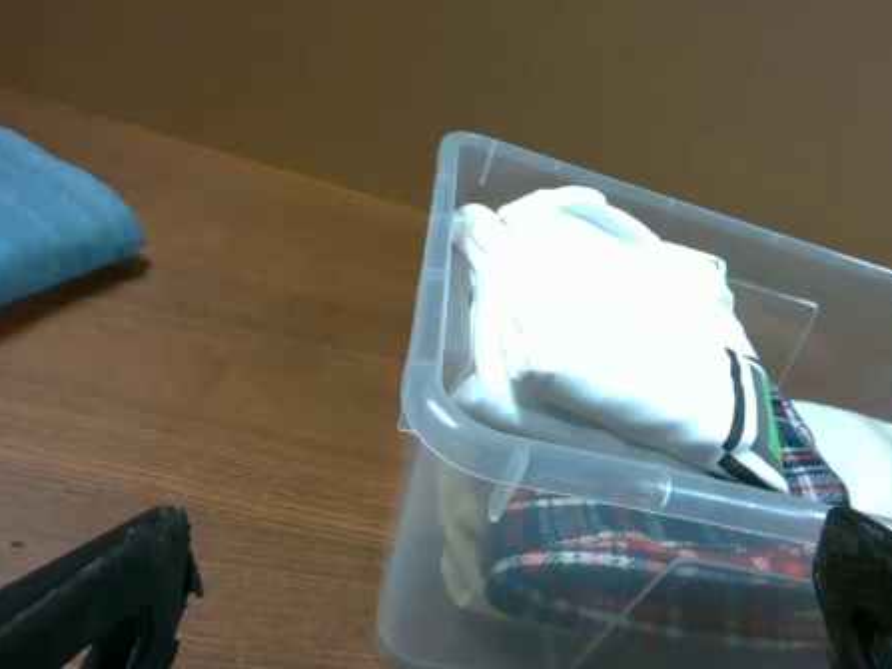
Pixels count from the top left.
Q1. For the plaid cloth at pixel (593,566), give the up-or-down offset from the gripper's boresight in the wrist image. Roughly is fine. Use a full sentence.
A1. Measured in the wrist cam image, the plaid cloth at pixel (593,566)'s vertical distance from the end effector's aim line is 9 centimetres down.

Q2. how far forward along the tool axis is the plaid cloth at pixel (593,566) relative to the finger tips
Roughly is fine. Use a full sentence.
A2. To be level with the plaid cloth at pixel (593,566), the gripper must still advance 8 centimetres.

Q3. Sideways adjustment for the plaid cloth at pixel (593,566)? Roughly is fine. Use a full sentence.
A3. The arm's lateral step to align the jaws with the plaid cloth at pixel (593,566) is 3 centimetres right.

